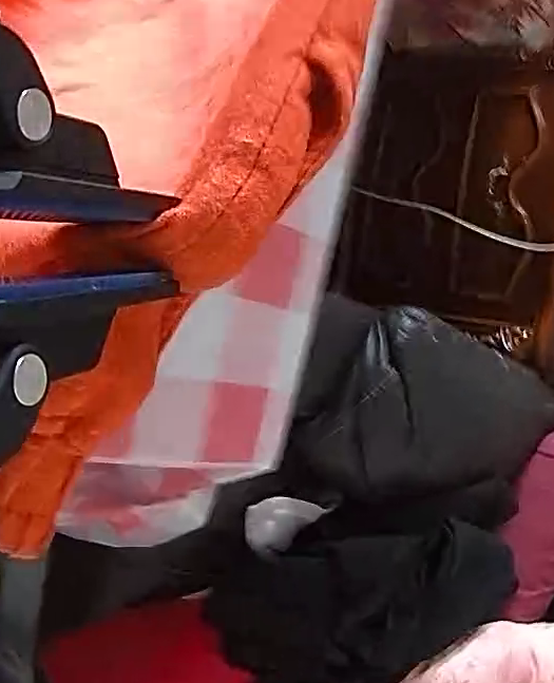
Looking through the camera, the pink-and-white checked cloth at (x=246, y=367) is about 446 mm away.
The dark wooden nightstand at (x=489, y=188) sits 1038 mm from the camera.
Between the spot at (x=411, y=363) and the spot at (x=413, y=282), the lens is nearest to the spot at (x=411, y=363).
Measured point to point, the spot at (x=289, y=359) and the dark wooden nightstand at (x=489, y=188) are 713 mm apart.
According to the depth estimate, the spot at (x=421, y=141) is 1125 mm from the camera.
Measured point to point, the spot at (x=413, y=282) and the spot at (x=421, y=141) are 262 mm apart.
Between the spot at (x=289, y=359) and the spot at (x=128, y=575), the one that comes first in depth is the spot at (x=289, y=359).
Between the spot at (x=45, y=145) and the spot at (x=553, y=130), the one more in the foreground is the spot at (x=45, y=145).
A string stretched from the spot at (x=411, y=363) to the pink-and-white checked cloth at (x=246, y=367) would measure 254 mm.
